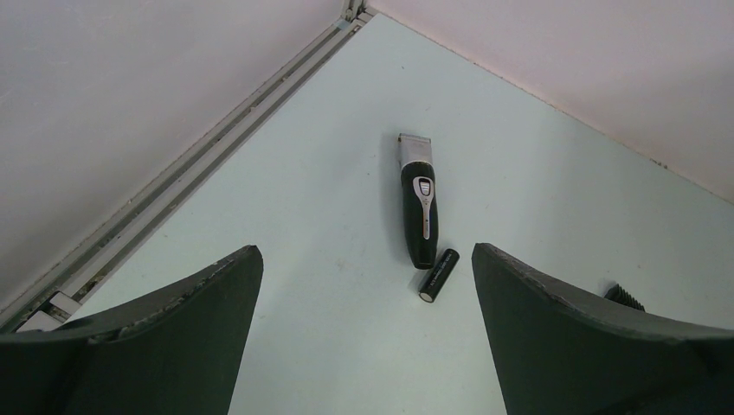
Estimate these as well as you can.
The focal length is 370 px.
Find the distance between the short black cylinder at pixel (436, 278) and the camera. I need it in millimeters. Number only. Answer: 393
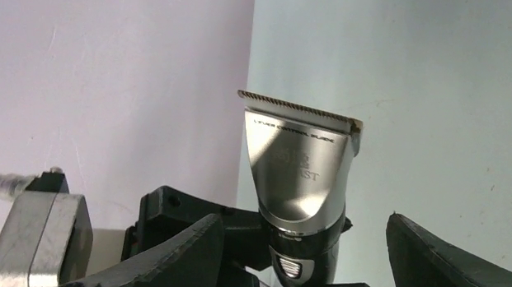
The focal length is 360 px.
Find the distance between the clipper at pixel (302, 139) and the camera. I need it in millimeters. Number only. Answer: 129
